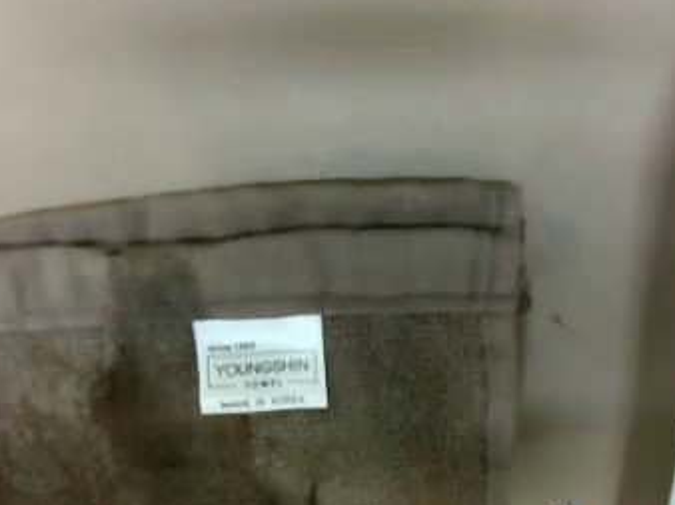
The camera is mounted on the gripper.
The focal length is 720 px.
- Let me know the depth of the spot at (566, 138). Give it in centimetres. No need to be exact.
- 17 centimetres
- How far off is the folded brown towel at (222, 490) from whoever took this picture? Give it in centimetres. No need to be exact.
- 18 centimetres
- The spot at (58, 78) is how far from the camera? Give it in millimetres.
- 173 millimetres
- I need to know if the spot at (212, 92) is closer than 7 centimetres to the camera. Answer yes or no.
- no
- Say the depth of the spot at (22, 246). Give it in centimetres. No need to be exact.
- 17 centimetres
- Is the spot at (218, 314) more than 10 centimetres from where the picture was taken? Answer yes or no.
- yes
